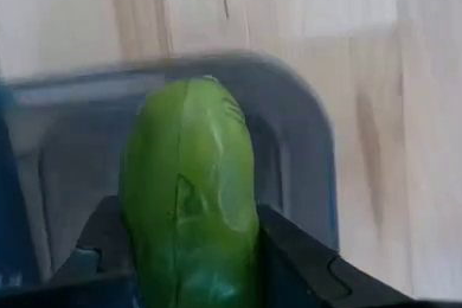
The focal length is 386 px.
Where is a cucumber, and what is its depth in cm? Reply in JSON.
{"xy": [192, 217], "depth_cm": 7.8}
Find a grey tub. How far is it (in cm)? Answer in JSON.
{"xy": [289, 122], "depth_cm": 16.8}
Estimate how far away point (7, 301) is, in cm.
3.6
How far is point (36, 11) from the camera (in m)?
0.197
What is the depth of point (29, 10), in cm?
19.8
